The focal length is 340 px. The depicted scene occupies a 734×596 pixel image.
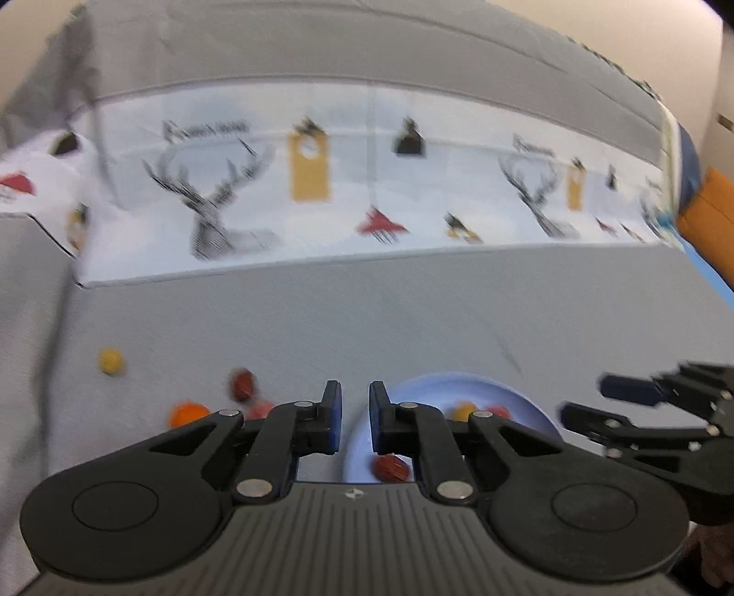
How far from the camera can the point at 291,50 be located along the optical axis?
15.51 inches

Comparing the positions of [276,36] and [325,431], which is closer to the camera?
[325,431]

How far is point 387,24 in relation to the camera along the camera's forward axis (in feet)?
1.333

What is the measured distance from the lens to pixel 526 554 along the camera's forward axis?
0.130 ft

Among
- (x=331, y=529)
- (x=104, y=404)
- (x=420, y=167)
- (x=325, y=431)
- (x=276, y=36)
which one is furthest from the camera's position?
(x=420, y=167)

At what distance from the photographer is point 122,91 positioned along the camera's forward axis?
329mm

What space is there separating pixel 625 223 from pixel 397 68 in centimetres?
78.5

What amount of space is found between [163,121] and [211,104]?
3.02 inches

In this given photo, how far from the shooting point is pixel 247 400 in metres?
0.280

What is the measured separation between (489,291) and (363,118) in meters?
0.330

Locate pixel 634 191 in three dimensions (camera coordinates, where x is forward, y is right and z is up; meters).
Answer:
(0.726, 0.829, 0.348)

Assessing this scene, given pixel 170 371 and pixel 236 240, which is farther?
pixel 236 240

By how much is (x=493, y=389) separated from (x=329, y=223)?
331 mm

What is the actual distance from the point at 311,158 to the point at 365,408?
382 millimetres

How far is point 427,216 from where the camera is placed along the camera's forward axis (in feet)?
1.804

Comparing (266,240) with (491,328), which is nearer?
(491,328)

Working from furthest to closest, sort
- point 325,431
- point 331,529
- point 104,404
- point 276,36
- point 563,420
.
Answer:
point 276,36 > point 104,404 > point 563,420 > point 325,431 > point 331,529

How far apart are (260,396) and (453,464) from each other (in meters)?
0.248

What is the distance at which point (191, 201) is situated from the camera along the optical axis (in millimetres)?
449

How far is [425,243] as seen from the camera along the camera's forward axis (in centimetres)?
50.7

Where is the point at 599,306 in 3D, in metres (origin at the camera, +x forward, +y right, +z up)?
(0.451, 0.390, 0.001)

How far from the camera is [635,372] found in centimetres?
35.2

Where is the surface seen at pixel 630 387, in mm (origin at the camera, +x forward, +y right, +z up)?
(172, 185, -55)
